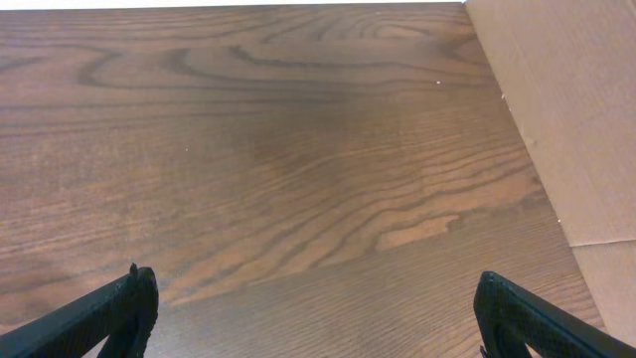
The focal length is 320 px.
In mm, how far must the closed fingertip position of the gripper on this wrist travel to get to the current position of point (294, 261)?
259

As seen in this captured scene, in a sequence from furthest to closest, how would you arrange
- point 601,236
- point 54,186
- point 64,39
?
1. point 601,236
2. point 64,39
3. point 54,186

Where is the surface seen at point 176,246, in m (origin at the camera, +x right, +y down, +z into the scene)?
(-0.140, 0.069, 0.324)

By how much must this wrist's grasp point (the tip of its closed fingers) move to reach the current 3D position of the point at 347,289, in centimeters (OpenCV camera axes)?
(3.5, 8.7, 25.6)

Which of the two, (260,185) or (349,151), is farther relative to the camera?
(349,151)

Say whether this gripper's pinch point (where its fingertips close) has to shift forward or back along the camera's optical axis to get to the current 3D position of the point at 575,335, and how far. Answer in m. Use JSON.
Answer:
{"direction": "back", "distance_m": 0.034}

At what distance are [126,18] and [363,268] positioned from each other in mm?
407

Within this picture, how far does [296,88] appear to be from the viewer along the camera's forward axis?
412 millimetres

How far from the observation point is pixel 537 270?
0.420 meters

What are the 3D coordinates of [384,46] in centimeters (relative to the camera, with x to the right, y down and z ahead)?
(10.1, -19.2, 47.0)

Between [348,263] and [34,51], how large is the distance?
1.358 ft

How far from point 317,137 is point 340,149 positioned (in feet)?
0.105

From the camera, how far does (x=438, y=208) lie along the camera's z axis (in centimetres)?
41.1

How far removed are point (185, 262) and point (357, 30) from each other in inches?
15.05

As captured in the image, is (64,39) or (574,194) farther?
(574,194)

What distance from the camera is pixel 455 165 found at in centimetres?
43.8

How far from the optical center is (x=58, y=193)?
1.024 feet

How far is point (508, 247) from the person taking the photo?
0.420 m

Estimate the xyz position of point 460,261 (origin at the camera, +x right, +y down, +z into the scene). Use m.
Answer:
(0.180, 0.103, 0.396)

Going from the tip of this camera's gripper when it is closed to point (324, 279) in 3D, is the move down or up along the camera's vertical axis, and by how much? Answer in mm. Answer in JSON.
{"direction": "down", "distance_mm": 76}

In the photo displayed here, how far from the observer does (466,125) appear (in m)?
0.464

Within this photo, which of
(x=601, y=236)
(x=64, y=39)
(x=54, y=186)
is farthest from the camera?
(x=601, y=236)

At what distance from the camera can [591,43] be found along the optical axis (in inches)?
15.22

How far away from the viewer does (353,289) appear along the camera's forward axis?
35.3 cm

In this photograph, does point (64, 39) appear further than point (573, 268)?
No

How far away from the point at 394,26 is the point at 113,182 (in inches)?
16.98

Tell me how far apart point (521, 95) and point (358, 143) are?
10.76 inches
